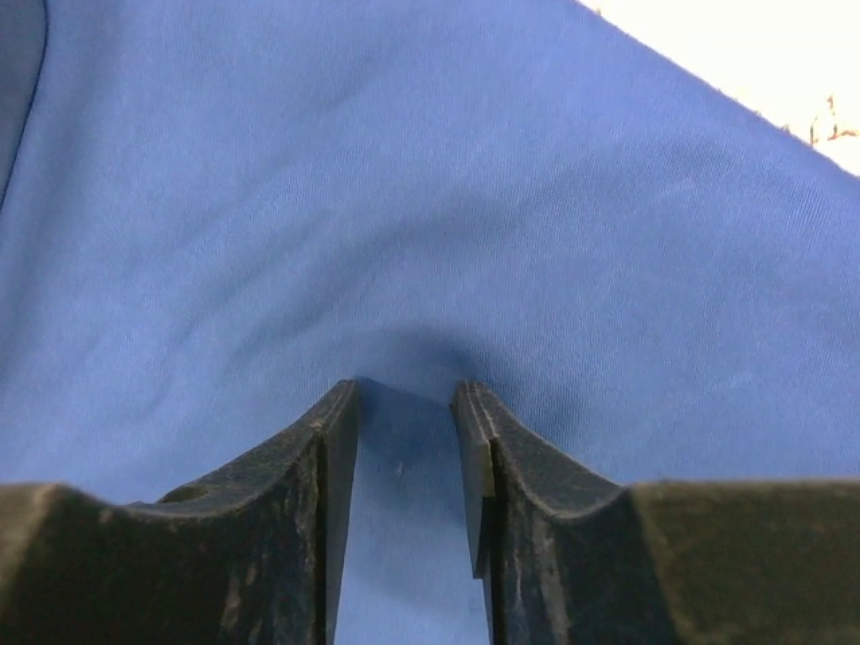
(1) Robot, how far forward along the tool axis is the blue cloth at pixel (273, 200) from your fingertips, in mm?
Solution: 34
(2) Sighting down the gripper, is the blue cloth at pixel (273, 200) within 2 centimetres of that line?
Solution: No
